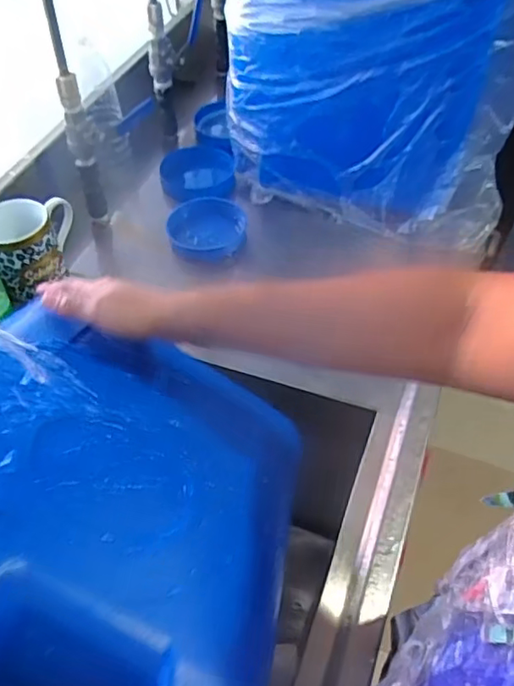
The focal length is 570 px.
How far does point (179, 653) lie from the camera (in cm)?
30.7

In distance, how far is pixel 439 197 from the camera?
2.714 ft

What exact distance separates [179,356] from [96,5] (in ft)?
2.736

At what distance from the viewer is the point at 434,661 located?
0.321 m

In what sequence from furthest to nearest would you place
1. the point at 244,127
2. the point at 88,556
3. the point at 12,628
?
the point at 244,127 → the point at 88,556 → the point at 12,628

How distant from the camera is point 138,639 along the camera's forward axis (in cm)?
30.3

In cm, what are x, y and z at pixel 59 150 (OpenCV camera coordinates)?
(-28.2, -26.0, 83.5)

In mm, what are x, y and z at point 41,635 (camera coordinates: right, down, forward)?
(-122, 167, 292)

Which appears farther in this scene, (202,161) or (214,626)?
(202,161)

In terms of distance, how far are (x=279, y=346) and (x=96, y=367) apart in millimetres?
155

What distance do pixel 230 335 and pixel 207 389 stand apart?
0.091 metres

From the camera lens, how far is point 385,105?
0.759 meters

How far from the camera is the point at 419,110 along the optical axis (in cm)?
76.0

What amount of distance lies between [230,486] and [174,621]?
140mm

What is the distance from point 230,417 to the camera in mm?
526

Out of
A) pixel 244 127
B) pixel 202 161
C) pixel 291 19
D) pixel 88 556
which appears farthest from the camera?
pixel 202 161

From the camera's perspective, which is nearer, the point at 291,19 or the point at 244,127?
the point at 291,19

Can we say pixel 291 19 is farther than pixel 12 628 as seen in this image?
Yes

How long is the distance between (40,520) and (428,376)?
286 millimetres

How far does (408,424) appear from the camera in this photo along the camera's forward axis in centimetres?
61.7

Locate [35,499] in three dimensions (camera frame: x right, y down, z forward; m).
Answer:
(-0.138, 0.099, 0.333)

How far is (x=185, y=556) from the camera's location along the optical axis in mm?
357

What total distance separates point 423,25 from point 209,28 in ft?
1.974
